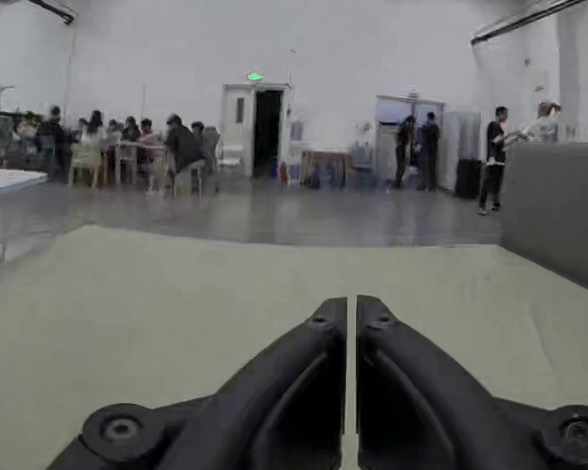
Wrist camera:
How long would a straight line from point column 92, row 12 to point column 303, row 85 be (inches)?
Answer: 236.9 in
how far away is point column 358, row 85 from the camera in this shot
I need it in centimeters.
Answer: 654.4 cm
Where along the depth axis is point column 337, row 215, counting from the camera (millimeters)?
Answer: 4565 mm
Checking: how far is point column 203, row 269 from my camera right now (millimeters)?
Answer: 1102 mm
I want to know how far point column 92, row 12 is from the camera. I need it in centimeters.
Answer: 595.0 cm
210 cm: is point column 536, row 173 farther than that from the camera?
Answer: no
